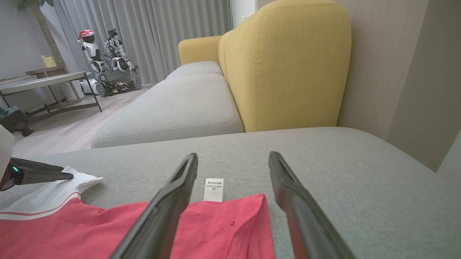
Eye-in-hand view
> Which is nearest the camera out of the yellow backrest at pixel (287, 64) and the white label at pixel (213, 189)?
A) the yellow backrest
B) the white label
B
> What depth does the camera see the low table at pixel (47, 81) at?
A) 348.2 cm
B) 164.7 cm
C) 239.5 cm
B
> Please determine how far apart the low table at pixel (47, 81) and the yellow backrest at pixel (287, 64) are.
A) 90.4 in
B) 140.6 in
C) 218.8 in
A
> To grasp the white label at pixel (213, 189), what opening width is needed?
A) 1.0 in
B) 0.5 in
A
